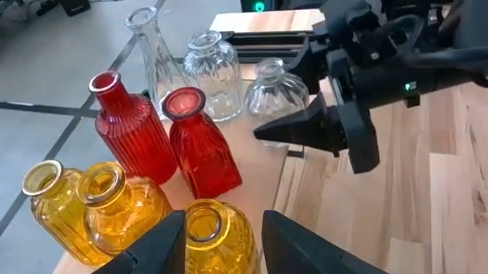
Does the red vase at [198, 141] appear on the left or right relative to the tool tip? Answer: Left, I think.
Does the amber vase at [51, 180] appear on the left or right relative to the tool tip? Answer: Left, I think.
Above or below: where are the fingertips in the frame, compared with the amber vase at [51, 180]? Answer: In the frame, the fingertips are below the amber vase at [51, 180].
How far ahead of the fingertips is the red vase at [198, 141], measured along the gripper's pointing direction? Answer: Approximately 17.8 centimeters.
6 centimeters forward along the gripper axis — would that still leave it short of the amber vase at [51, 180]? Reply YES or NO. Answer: YES
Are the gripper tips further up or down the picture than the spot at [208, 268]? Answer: In the picture, the gripper tips appear further up.
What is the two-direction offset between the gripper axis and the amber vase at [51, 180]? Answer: Shift 12.7 centimeters to the left and 4.0 centimeters down.
